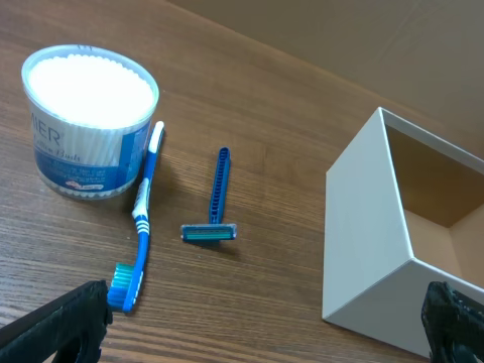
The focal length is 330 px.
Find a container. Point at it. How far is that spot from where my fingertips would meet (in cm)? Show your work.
Where the fingertips would meet: at (265, 298), depth ≈ 9.5 cm
Container: at (87, 155), depth ≈ 21.3 cm
Forward = object depth - fingertip depth = 21.3 - 9.5 = 11.8 cm
Right of the fingertips ≈ -11.8 cm
Down from the fingertips ≈ -5.1 cm
Straight-line distance = √(forward² + right² + down²) = √(11.8² + (-11.8)² + (-5.1)²) = 17.4 cm
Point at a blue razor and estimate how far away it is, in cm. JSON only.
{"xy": [199, 233], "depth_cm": 25.6}
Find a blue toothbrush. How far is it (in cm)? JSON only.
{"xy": [127, 278], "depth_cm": 21.6}
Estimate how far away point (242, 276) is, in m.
0.260
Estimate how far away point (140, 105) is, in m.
0.228
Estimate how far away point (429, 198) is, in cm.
39.7
